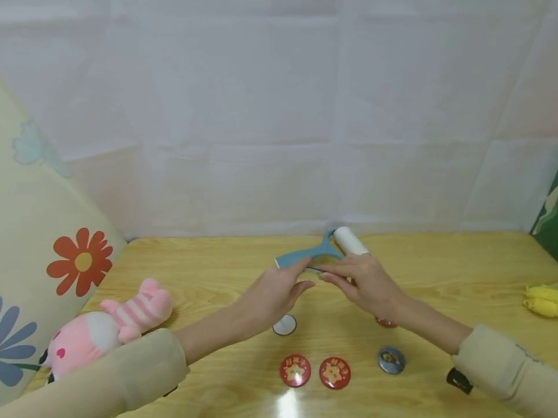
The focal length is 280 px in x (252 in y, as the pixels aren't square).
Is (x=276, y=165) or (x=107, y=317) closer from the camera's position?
(x=107, y=317)

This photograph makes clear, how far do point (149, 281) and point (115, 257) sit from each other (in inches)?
7.47

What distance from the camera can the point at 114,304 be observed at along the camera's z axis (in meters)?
0.539

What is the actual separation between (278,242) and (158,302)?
286mm

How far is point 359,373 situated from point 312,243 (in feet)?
0.995

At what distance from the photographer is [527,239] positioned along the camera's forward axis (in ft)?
2.083

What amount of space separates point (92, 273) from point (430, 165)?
0.746m

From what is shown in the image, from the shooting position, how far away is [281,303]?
37.4 centimetres

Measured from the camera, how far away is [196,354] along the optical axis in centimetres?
31.5

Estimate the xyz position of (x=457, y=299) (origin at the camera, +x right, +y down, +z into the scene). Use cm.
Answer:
(35.5, 19.9, 53.2)

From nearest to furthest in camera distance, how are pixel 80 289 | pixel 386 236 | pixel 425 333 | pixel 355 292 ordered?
pixel 425 333
pixel 355 292
pixel 80 289
pixel 386 236

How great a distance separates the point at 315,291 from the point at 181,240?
0.352 m

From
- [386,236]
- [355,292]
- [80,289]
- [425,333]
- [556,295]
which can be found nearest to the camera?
[425,333]

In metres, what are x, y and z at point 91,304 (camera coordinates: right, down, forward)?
(-0.367, 0.207, 0.593)

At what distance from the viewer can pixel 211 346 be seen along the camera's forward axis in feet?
1.063

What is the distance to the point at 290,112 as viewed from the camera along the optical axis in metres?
0.539

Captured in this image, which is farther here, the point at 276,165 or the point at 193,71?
the point at 276,165

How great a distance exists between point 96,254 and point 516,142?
91.0 cm

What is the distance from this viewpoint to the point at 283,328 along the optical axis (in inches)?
20.14

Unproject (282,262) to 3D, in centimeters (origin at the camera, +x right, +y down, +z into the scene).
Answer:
(0.8, 12.6, 60.0)

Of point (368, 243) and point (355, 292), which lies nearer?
point (355, 292)

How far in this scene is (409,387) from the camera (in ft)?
1.370

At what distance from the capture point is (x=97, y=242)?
62.6 centimetres
